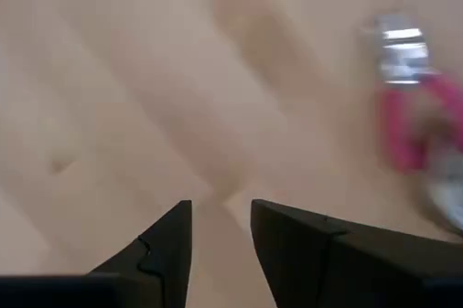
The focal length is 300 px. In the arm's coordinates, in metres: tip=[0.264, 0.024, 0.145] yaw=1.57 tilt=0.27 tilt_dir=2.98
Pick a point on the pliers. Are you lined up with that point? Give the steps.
Pliers: pixel (396, 126)
Spot straight below the gripper: (201, 168)
Error right in the picture ≈ 0.182 m
Error up in the picture ≈ 0.038 m
Picture right, in the arm's axes = (cos(yaw), sin(yaw)) = (cos(1.57), sin(1.57)) = (0.001, 1.000)
Picture up, in the arm's axes = (-sin(yaw), cos(yaw)) = (-1.000, 0.001)
Move = error right · picture right + error up · picture up = 0.182 · (0.001, 1.000) + 0.038 · (-1.000, 0.001) = (-0.038, 0.182) m
New position = tip + move = (0.264, 0.024) + (-0.038, 0.182) = (0.226, 0.206) m
Length of the move = √((-0.038)² + 0.182²) = 0.186 m
Lined up (within 0.02 m)? 0.186 ≥ 0.02, so no
